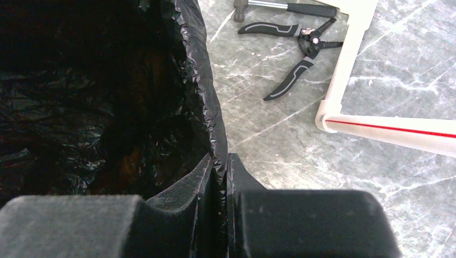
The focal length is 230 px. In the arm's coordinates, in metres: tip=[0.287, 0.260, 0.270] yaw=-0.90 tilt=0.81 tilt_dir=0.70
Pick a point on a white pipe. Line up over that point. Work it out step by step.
White pipe: pixel (425, 134)
Going straight down, the gripper lands at: (235, 129)
Offset right in the image ~ 0.146 m
Offset up in the image ~ 0.012 m, after correcting for the viewing angle (in raw pixels, the point is below the landing spot)
Image right, in the arm's axes = (cos(yaw), sin(yaw)) = (cos(-0.90), sin(-0.90)) = (0.622, -0.783)
Image up, in the arm's axes = (-sin(yaw), cos(yaw)) = (0.783, 0.622)
Move = offset right * image right + offset up * image up = 0.146 * (0.622, -0.783) + 0.012 * (0.783, 0.622) = (0.100, -0.107) m
Goal = tip + move = (0.287, 0.260) + (0.100, -0.107) = (0.387, 0.153) m
Length of the move = sqrt(0.100**2 + (-0.107)**2) = 0.146 m
Lined up before the move (within 0.02 m)? 0.146 >= 0.02, so no
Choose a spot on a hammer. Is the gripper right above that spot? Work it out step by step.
Hammer: pixel (323, 11)
Going straight down, the gripper lands at: (235, 129)
Offset right in the image ~ 0.146 m
Offset up in the image ~ 0.195 m
Image right, in the arm's axes = (cos(yaw), sin(yaw)) = (cos(-0.90), sin(-0.90)) = (0.622, -0.783)
Image up, in the arm's axes = (-sin(yaw), cos(yaw)) = (0.783, 0.622)
Move = offset right * image right + offset up * image up = 0.146 * (0.622, -0.783) + 0.195 * (0.783, 0.622) = (0.243, 0.007) m
Goal = tip + move = (0.287, 0.260) + (0.243, 0.007) = (0.530, 0.267) m
Length of the move = sqrt(0.243**2 + 0.007**2) = 0.243 m
Lined up (within 0.02 m)? 0.243 >= 0.02, so no
